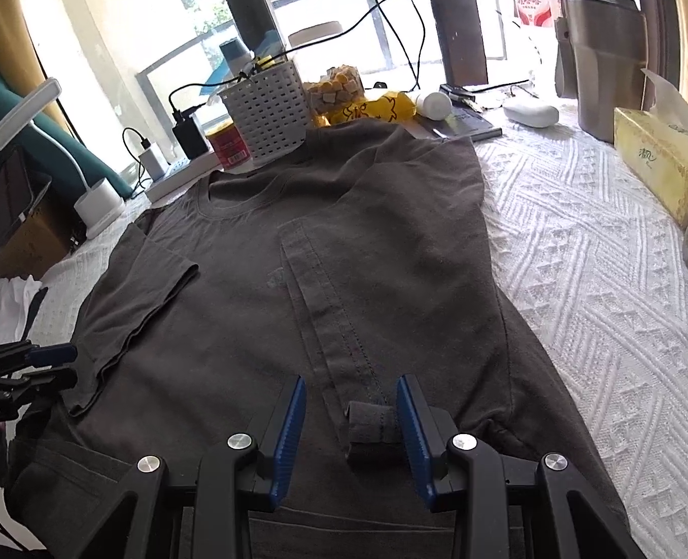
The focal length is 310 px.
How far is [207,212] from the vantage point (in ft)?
1.055

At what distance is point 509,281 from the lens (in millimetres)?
153

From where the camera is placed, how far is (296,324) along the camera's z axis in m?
0.175

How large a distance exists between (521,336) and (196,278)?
23.8 centimetres

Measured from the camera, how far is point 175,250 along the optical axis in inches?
11.59

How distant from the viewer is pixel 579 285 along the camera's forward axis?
135 mm

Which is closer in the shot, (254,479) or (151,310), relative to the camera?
(254,479)

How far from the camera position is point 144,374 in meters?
0.189

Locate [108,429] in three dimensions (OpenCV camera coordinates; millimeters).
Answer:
(-175, 106, 162)

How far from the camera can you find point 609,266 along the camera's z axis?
135mm

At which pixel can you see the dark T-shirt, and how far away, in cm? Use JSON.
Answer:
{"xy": [380, 233], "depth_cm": 19.7}

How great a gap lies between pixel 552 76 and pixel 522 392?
1.230 feet

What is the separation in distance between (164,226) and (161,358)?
0.740ft

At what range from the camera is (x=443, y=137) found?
0.270 metres

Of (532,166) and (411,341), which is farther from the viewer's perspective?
(532,166)

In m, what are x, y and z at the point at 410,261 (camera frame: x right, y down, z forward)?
(0.037, -0.010, 0.171)

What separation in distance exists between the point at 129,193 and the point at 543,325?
71.3cm

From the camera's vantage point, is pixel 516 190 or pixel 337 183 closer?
pixel 516 190

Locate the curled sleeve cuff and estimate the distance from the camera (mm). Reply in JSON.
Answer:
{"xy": [370, 428], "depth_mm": 117}
